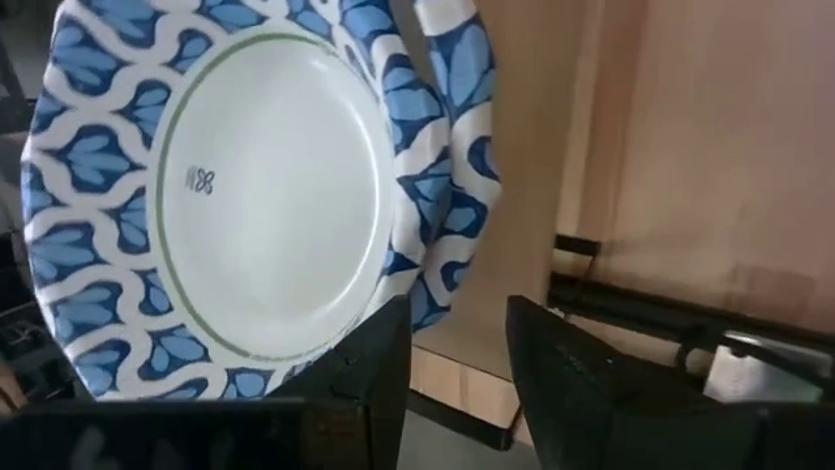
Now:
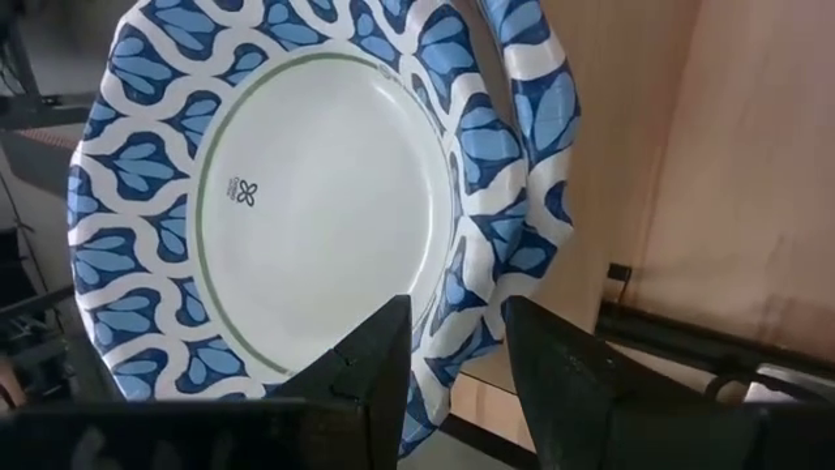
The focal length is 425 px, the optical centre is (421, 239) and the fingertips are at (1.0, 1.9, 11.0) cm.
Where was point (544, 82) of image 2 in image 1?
[454, 36]
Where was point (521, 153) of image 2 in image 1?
[442, 112]
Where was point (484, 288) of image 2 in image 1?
[412, 249]
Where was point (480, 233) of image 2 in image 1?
[405, 194]
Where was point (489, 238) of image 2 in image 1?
[414, 198]
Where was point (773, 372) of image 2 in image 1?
[738, 339]
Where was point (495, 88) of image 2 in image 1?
[415, 49]
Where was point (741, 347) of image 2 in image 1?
[710, 317]
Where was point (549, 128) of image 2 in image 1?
[465, 83]
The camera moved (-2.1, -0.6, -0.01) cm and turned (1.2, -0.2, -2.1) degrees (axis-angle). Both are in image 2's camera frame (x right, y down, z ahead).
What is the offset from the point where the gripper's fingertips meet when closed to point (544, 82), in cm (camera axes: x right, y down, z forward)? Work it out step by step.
Same point in image 1: (454, 36)
Lens distortion: small
Without the rotation = (454, 36) rotated by (-1.2, 0.2, 2.1) degrees = (462, 48)
Shift in x = 462 - 544 = -82 px
Pixels from centre = 462 - 421 = 41 px
Depth = (focal length * move right - pixels from centre * move ahead) / shift = (425 * (-2.1) - 41 * (-0.01)) / (-82) = (-892.5 - (-0.41)) / (-82) = -892.09 / (-82) = 10.9 cm
Right of the camera = (x - centre x) * depth / focal length = (544 - 421) * 10.9 / 425 = 3.2 cm
Down from the camera = (y - centre y) * depth / focal length = (82 - 239) * 10.9 / 425 = -4.0 cm
Offset = (right, down, depth) - fingertips = (3.2, -4.0, 10.9) - (1.0, 1.9, 11.0) = (2.2, -5.9, -0.1) cm
If I closed now, would that point be between the fingertips? no
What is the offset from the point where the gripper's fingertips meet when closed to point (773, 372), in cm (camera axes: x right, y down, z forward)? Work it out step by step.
Same point in image 1: (738, 339)
Lens distortion: small
Without the rotation = (738, 339) rotated by (-1.2, 0.2, 2.1) degrees = (738, 360)
Shift in x = 738 - 773 = -35 px
Pixels from centre = 738 - 421 = 317 px
Depth = (focal length * move right - pixels from centre * move ahead) / shift = (425 * (-2.1) - 317 * (-0.01)) / (-35) = (-892.5 - (-3.17)) / (-35) = -889.33 / (-35) = 25.4 cm
Right of the camera ~ 21.4 cm
Down from the camera ~ 8.1 cm
Offset = (right, down, depth) - fingertips = (21.4, 8.1, 25.4) - (1.0, 1.9, 11.0) = (20.4, 6.2, 14.4) cm
If I closed now, would that point be between the fingertips? no
